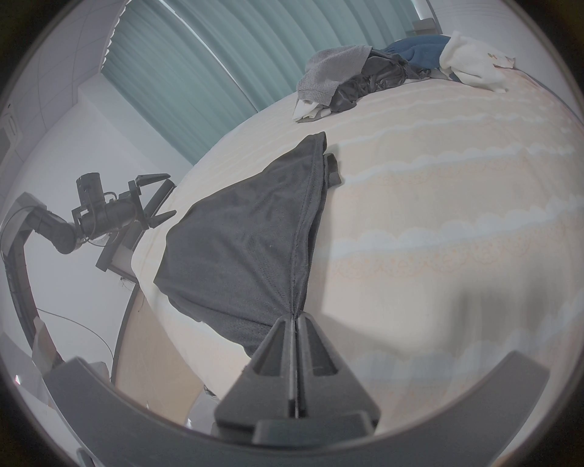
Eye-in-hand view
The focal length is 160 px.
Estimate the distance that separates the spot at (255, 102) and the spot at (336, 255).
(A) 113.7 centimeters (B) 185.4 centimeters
(B) 185.4 centimeters
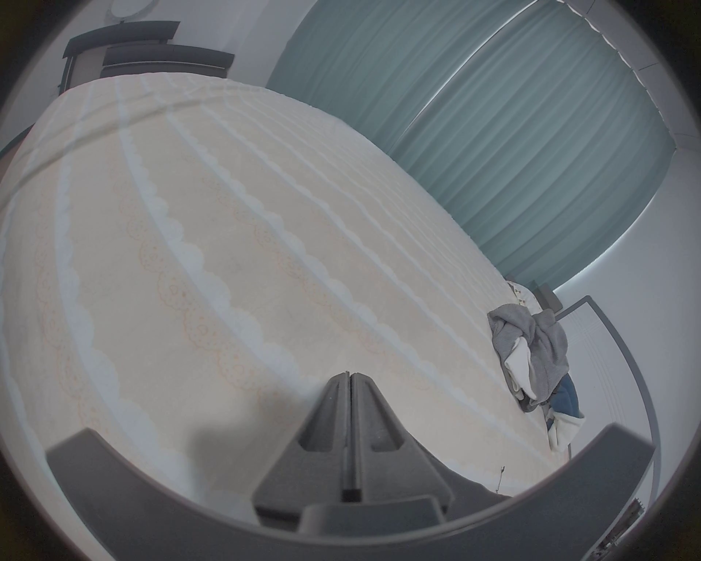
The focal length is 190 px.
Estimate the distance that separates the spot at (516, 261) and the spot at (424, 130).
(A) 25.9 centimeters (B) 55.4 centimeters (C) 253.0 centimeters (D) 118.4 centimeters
(D) 118.4 centimeters
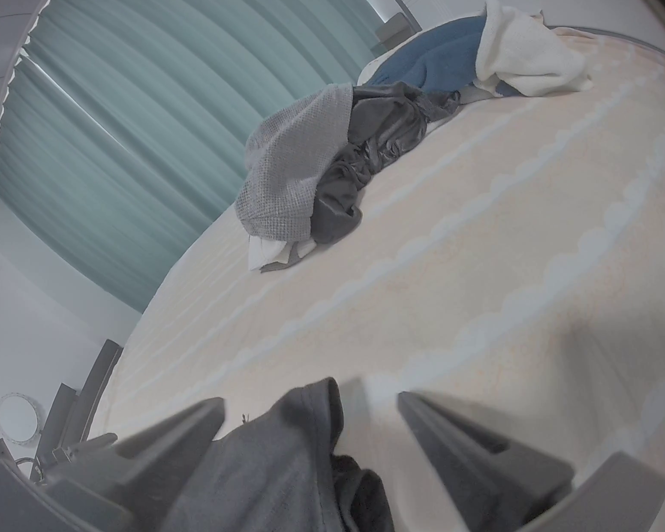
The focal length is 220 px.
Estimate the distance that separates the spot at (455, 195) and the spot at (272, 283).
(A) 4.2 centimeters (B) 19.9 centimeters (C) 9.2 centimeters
(B) 19.9 centimeters
